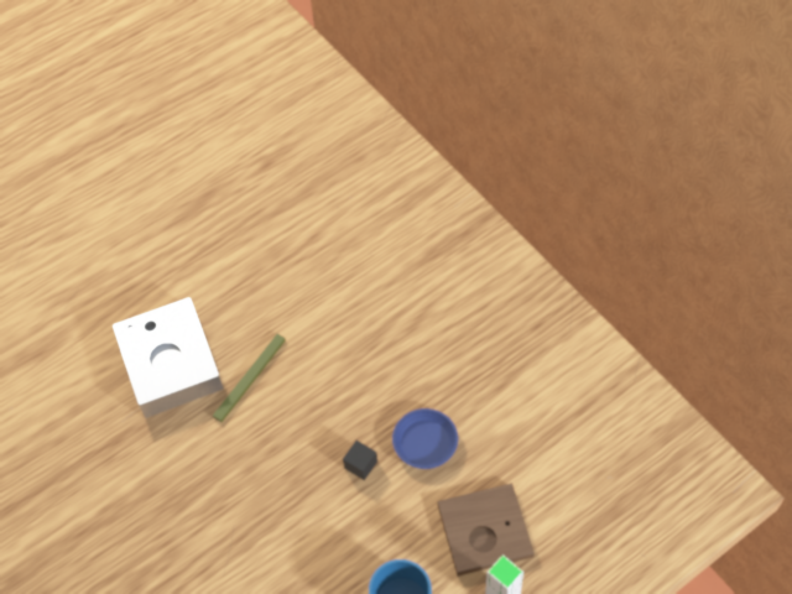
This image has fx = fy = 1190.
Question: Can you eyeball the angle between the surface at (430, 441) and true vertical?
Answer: 90°

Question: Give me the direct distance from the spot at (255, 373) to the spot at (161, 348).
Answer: 9cm

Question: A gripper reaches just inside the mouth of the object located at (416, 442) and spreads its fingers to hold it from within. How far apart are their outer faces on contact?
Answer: 5cm

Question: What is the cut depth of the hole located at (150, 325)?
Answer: 1cm

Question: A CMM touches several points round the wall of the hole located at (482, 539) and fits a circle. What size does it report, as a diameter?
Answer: 2cm

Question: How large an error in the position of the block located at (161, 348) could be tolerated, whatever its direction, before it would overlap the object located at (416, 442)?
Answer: 16cm

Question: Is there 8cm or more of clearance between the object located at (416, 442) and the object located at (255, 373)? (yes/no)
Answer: yes

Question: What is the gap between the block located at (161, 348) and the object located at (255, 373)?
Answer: 1cm

